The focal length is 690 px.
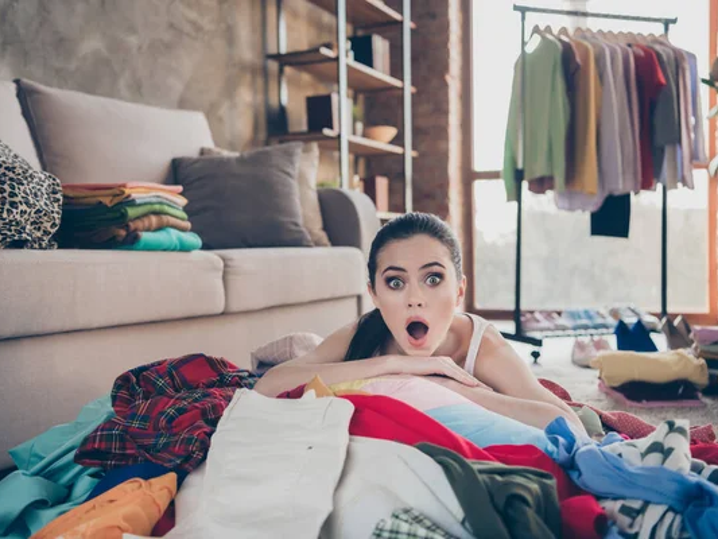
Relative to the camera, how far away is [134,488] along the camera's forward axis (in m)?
0.87

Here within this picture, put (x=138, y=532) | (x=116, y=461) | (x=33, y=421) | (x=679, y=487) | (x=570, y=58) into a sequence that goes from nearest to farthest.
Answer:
(x=679, y=487)
(x=138, y=532)
(x=116, y=461)
(x=33, y=421)
(x=570, y=58)

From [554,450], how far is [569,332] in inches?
105

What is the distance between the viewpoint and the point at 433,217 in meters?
1.33

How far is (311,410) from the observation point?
0.86 metres

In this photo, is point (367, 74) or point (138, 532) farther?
point (367, 74)

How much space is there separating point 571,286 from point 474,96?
5.16ft

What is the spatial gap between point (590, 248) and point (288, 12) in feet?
8.56

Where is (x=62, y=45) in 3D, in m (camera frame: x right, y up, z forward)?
(-1.17, 0.89, 2.74)

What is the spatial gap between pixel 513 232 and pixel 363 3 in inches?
75.4

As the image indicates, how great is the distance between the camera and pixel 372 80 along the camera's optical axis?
4.41m

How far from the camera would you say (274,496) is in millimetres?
736

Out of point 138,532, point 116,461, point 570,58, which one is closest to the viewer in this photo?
point 138,532

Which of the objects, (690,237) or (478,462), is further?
(690,237)

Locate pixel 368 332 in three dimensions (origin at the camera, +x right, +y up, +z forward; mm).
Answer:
(20, -131, 1433)

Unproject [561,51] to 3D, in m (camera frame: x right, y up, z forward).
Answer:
(0.93, 1.01, 3.16)

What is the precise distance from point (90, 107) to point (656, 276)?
3.82 meters

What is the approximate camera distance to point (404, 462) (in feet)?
2.36

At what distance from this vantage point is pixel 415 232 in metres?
1.29

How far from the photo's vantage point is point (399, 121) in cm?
496

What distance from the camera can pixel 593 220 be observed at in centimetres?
343

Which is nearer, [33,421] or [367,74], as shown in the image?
[33,421]

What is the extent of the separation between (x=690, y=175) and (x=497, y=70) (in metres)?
2.13
